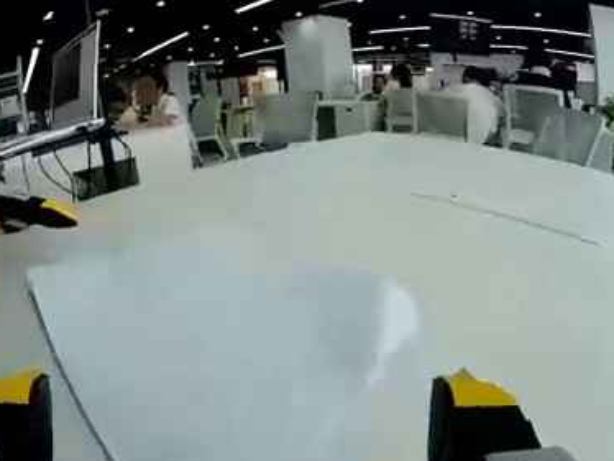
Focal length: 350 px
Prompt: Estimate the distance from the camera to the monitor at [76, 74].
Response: approx. 66.6 cm

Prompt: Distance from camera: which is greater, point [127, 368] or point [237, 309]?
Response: point [237, 309]

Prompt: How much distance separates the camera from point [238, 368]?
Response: approx. 19.4 cm

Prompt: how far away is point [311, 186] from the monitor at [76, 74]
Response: approx. 67.1 cm

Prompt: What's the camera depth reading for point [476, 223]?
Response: approx. 39.5 cm

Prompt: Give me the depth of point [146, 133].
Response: approx. 190.2 cm

